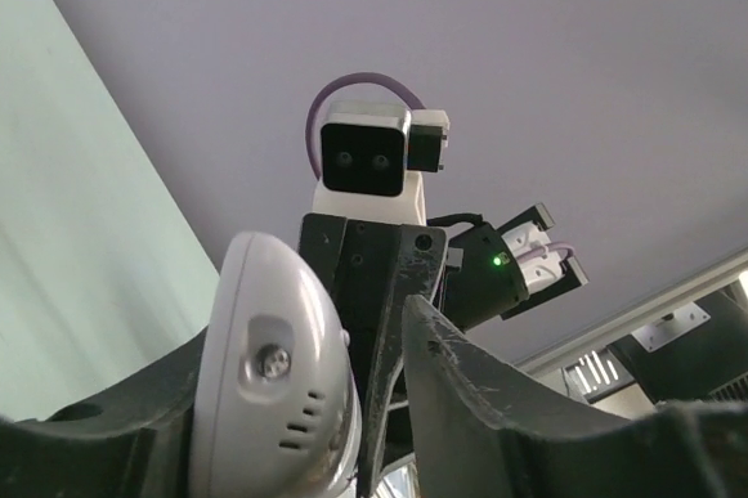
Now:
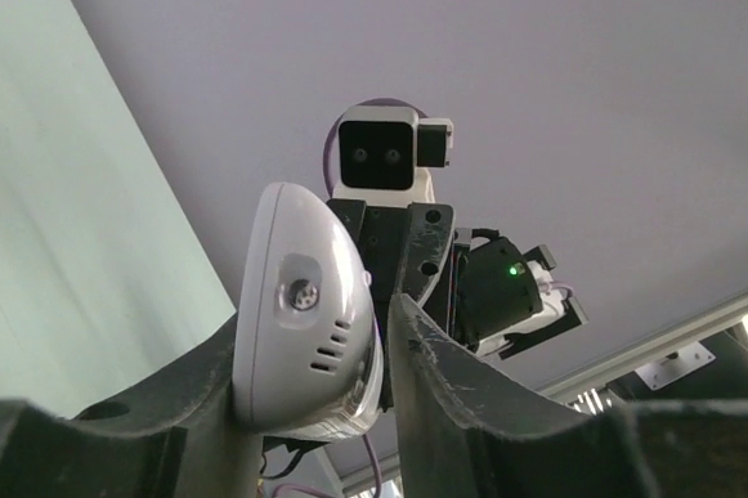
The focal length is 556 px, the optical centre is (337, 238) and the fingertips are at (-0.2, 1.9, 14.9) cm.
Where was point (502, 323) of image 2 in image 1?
[488, 313]
